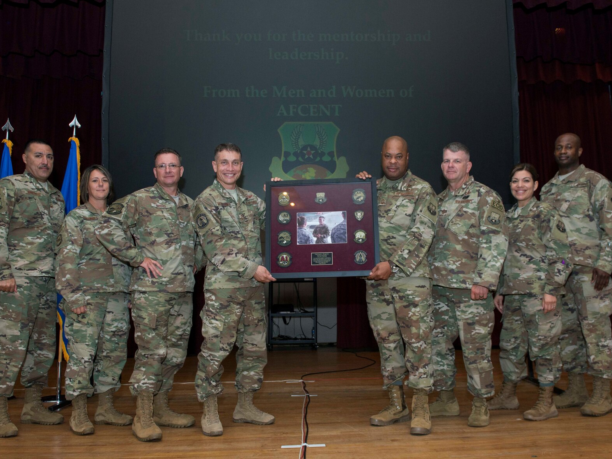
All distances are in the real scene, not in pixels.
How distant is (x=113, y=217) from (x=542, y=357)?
2928mm

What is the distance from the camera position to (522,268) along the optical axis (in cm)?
328

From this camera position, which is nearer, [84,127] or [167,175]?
[167,175]

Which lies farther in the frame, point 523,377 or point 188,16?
point 188,16

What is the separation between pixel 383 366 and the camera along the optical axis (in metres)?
3.19

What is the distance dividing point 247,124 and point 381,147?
1208 millimetres

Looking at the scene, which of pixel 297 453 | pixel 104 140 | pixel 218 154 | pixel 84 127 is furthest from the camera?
pixel 84 127

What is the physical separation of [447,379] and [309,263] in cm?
124

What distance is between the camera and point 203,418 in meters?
3.06

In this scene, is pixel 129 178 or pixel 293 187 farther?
pixel 129 178

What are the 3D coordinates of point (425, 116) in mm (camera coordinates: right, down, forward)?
(1068, -1007, 4408)

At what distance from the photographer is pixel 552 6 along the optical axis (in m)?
4.95

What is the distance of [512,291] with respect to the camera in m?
3.29

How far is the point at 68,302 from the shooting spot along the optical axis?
10.2 ft

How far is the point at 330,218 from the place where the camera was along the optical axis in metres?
3.18

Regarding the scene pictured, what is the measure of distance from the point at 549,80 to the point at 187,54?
4.67 metres

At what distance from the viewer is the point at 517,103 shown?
437 cm

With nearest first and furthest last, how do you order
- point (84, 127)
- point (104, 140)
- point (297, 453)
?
1. point (297, 453)
2. point (104, 140)
3. point (84, 127)

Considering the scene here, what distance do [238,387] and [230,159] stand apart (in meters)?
1.49

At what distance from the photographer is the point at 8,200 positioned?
10.8 feet

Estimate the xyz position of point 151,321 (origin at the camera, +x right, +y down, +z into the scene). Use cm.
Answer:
(-95, 57, 306)

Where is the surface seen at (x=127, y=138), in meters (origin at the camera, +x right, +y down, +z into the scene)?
(-1.54, -0.78, 4.30)

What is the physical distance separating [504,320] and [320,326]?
407cm
